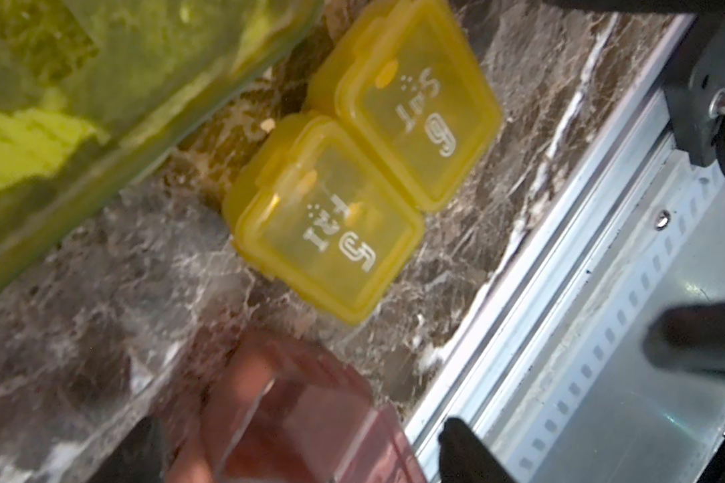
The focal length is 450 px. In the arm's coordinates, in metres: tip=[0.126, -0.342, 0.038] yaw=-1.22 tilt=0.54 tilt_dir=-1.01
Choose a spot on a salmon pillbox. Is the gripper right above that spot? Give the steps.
Salmon pillbox: pixel (291, 481)
Where the gripper would land: (263, 383)
Error right in the picture ≈ 0.003 m
Error up in the picture ≈ -0.024 m
Picture right, in the arm's axes = (cos(yaw), sin(yaw)) = (cos(-1.22), sin(-1.22)) = (0.344, -0.939)
Picture up, in the arm's axes = (-sin(yaw), cos(yaw)) = (0.939, 0.344)
Move = error right × picture right + error up × picture up = 0.003 × (0.344, -0.939) + (-0.024) × (0.939, 0.344) = (-0.022, -0.011) m
Goal = tip + move = (0.126, -0.342) + (-0.022, -0.011) = (0.104, -0.353) m
Distance to move = √((-0.022)² + (-0.011)²) = 0.025 m
Lined up (within 0.02 m)? 0.025 ≥ 0.02, so no
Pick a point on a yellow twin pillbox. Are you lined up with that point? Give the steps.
Yellow twin pillbox: pixel (360, 155)
Where the gripper would land: (263, 383)
Error right in the picture ≈ 0.016 m
Error up in the picture ≈ 0.056 m
Picture right, in the arm's axes = (cos(yaw), sin(yaw)) = (cos(-1.22), sin(-1.22)) = (0.344, -0.939)
Picture up, in the arm's axes = (-sin(yaw), cos(yaw)) = (0.939, 0.344)
Move = error right × picture right + error up × picture up = 0.016 × (0.344, -0.939) + 0.056 × (0.939, 0.344) = (0.058, 0.004) m
Goal = tip + move = (0.126, -0.342) + (0.058, 0.004) = (0.184, -0.338) m
Distance to move = √(0.058² + 0.004²) = 0.058 m
Lined up (within 0.02 m)? 0.058 ≥ 0.02, so no
